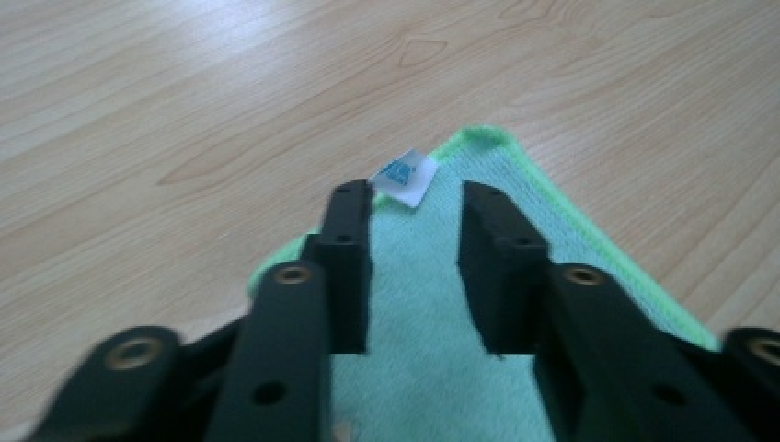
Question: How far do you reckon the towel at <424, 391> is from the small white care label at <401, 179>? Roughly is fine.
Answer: Just about 8 centimetres.

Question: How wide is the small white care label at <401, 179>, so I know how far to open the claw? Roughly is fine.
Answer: It measures about 2 centimetres.

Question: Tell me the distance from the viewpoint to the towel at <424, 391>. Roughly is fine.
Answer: 14 centimetres.

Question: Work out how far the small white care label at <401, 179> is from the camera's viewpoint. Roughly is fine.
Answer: It's roughly 17 centimetres from the lens.

